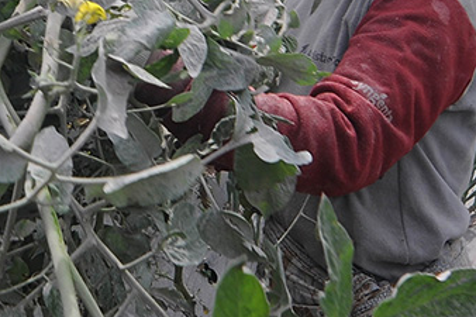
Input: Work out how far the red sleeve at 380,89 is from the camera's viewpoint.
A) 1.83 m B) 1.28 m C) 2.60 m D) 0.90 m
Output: B)
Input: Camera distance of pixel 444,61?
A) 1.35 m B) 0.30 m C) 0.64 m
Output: A)
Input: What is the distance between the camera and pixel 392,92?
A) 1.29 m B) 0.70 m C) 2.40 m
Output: A)
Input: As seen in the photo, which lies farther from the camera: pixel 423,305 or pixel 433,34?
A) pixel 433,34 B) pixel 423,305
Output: A)
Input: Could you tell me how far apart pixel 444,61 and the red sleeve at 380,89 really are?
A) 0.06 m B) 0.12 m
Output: B)
